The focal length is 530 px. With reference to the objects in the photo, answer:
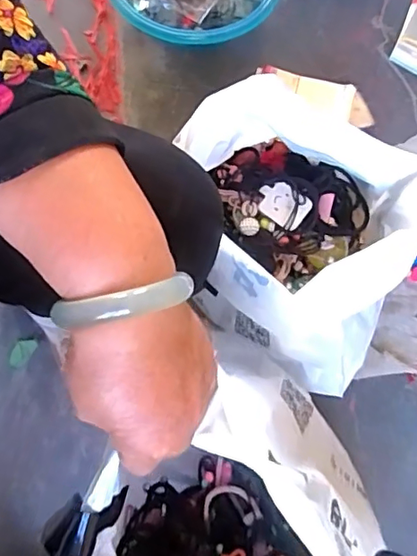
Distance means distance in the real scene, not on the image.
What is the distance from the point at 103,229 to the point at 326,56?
51.2cm

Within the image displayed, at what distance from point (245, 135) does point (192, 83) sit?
0.520 ft

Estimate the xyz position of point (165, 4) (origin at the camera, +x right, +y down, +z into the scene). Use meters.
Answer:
(-0.051, -0.335, 0.596)

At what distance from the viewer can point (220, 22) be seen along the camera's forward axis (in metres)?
0.596

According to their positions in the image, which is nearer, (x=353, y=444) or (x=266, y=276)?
(x=266, y=276)

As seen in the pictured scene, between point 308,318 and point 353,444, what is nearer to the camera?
point 308,318

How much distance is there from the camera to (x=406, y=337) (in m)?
0.619

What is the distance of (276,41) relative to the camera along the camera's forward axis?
2.178ft

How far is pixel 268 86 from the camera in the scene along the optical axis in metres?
0.517

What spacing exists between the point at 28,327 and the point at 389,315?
0.466 metres

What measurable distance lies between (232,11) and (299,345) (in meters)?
0.412

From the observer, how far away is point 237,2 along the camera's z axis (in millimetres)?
619

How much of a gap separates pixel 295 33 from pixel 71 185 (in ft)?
1.715

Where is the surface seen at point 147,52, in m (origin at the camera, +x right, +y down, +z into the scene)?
(-0.080, -0.297, 0.652)

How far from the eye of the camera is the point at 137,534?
51.0cm

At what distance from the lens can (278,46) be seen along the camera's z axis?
66.0 centimetres

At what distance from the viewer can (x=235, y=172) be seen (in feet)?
1.778

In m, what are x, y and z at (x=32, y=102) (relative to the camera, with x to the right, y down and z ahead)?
(-0.098, -0.098, 0.278)

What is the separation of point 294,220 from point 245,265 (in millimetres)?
88

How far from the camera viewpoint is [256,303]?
1.573 feet
